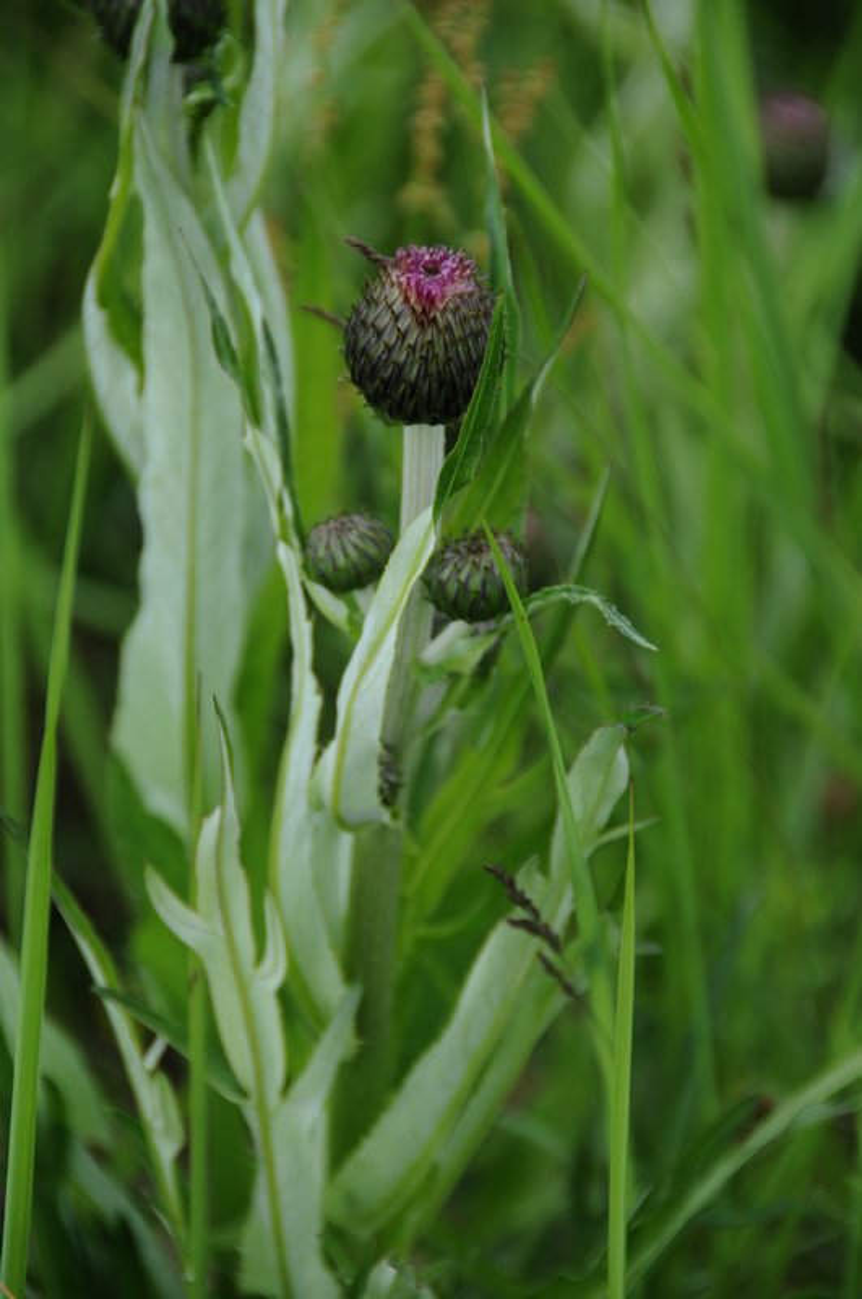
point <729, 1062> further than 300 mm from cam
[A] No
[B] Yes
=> [B] Yes
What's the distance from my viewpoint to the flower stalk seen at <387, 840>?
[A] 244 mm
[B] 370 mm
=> [B] 370 mm
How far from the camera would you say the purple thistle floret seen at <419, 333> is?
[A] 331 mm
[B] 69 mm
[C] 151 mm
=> [A] 331 mm
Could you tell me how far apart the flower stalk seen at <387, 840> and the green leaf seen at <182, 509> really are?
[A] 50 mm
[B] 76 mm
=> [B] 76 mm
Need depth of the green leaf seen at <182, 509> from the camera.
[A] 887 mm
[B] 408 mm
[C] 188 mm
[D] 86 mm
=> [B] 408 mm
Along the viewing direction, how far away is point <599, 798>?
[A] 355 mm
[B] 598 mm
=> [A] 355 mm
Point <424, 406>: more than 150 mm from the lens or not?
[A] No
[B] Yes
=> [B] Yes
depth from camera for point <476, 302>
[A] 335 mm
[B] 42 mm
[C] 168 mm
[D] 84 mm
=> [A] 335 mm
